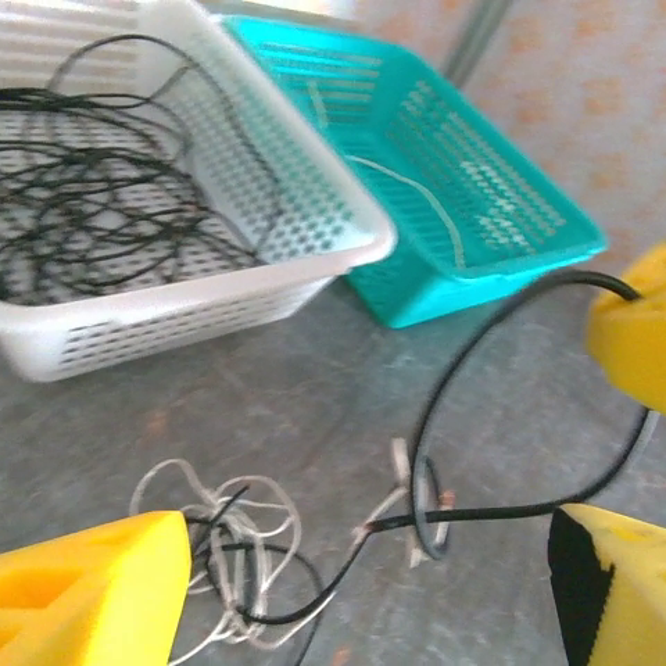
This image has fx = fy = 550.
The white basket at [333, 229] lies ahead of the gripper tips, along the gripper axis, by 12.7 inches.
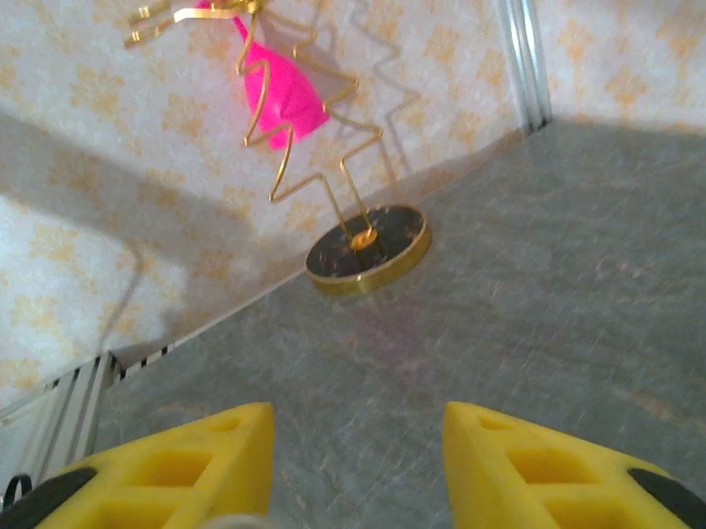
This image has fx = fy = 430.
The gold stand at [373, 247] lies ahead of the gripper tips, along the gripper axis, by 15.0 inches.
